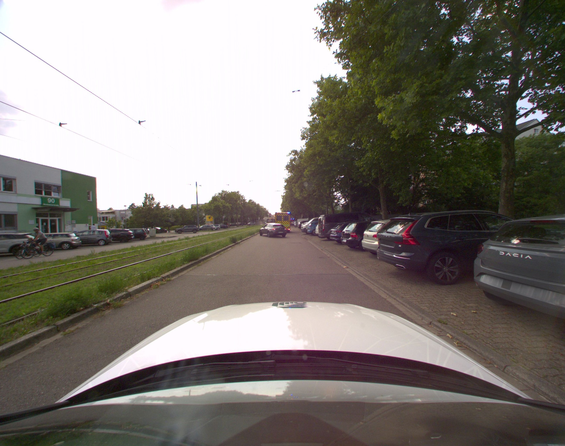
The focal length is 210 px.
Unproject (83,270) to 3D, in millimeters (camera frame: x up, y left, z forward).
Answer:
(-1668, 6974, 7269)

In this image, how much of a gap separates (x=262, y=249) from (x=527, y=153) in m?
31.8

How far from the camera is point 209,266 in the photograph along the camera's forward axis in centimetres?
745

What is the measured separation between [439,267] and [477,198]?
30125 mm

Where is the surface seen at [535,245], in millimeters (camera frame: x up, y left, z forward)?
(-299, -3149, 2676)

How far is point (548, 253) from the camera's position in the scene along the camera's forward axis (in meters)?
2.53

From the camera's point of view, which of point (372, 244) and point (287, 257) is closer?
point (372, 244)

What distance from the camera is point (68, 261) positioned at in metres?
9.22

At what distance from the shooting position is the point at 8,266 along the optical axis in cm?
961

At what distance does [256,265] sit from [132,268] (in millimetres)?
4375

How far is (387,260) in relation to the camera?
17.8 ft

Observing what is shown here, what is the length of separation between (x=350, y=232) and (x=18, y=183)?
3576 cm

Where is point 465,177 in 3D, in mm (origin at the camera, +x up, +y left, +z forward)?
(3710, -15242, 17992)

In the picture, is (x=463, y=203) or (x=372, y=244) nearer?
(x=372, y=244)

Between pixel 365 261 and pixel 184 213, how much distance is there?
5581cm

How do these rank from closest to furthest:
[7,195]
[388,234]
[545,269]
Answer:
[545,269], [388,234], [7,195]

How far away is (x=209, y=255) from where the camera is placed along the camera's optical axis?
366 inches

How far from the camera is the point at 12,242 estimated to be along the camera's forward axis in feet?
46.4

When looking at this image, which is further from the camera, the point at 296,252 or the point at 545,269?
the point at 296,252

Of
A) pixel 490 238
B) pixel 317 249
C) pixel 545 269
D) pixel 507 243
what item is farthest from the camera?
pixel 317 249

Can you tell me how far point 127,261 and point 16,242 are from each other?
41.4 ft

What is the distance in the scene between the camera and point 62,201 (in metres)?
28.1

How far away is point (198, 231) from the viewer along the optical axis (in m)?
40.9
